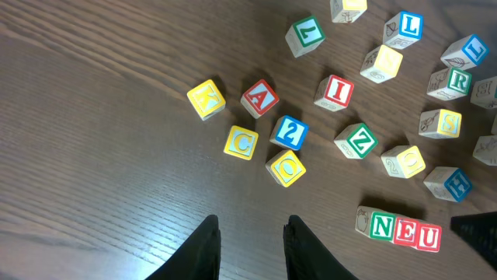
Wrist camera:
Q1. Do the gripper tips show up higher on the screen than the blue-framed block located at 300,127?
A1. no

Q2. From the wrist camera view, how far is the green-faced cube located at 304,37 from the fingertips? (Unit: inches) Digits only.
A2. 9.6

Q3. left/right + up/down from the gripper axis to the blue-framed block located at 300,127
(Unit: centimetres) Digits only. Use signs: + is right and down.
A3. (5.5, 3.6)

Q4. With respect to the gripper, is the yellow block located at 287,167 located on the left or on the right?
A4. right

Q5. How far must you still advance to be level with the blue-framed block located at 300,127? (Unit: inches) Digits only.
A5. 7.1

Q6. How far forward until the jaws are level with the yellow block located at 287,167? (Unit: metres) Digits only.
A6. 0.159

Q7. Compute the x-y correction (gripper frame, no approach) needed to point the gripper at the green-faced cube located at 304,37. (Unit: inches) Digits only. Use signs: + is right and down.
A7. (2.4, -2.0)

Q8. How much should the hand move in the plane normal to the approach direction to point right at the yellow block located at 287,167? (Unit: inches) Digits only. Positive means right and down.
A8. (1.6, 2.9)

